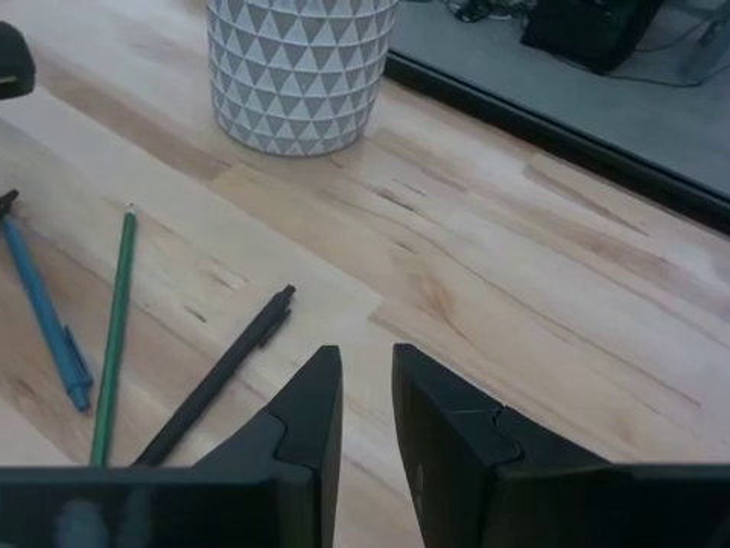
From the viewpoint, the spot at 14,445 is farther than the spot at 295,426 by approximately 14 cm.
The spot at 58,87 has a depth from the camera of 39 cm.
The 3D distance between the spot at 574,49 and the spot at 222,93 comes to 272 cm.
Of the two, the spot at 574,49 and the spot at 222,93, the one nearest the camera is the spot at 222,93.
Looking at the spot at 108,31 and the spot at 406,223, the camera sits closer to the spot at 406,223.
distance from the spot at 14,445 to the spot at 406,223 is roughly 26 cm
